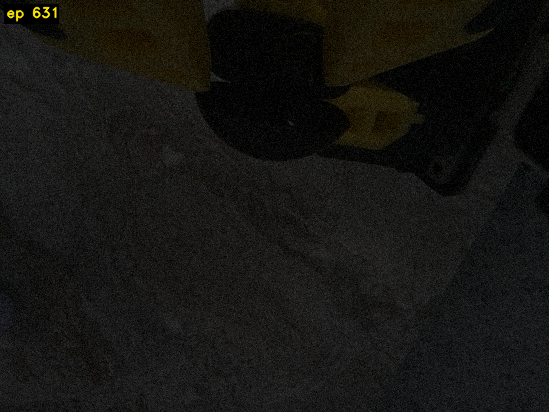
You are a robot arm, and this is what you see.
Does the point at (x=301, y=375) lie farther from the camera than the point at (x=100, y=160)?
yep
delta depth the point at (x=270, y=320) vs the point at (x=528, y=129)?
334 millimetres
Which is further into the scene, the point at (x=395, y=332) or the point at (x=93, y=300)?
the point at (x=395, y=332)
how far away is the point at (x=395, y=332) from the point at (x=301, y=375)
180 millimetres
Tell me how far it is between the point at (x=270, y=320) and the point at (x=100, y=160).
274 millimetres
